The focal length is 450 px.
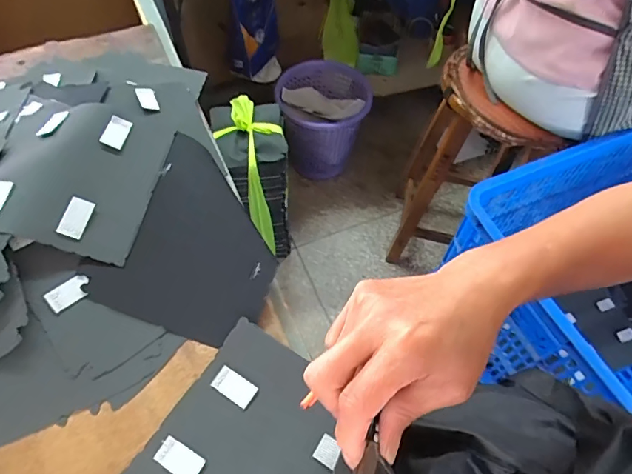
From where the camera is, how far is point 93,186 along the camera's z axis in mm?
429

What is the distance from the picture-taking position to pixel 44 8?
3.353 feet

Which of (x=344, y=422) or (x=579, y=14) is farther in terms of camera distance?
(x=579, y=14)

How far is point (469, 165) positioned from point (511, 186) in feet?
2.717

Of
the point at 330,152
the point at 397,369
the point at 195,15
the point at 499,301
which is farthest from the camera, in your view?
the point at 195,15

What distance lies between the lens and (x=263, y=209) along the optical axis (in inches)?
44.77

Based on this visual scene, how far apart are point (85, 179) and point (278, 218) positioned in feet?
2.537

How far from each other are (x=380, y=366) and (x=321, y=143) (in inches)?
47.71

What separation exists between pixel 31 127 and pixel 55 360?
0.852 feet

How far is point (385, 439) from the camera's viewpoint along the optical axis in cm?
23.0

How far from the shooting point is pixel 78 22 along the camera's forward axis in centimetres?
105.4

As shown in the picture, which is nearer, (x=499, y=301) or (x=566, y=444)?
(x=499, y=301)

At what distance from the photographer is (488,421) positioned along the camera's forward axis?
390 mm

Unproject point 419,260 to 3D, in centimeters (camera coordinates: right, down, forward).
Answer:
(31.7, 7.1, 136.5)

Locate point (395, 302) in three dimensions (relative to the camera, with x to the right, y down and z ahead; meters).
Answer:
(0.041, 0.033, 0.229)

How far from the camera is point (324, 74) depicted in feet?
4.737

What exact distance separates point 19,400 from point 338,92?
1.325 meters

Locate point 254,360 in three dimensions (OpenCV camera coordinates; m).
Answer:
(-0.054, 0.107, 0.390)

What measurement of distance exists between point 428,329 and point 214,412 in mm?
230

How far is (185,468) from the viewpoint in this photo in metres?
0.345

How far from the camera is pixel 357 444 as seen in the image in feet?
0.705

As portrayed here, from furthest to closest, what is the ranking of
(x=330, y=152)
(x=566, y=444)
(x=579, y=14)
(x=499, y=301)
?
(x=330, y=152) → (x=579, y=14) → (x=566, y=444) → (x=499, y=301)

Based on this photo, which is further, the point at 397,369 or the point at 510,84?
the point at 510,84
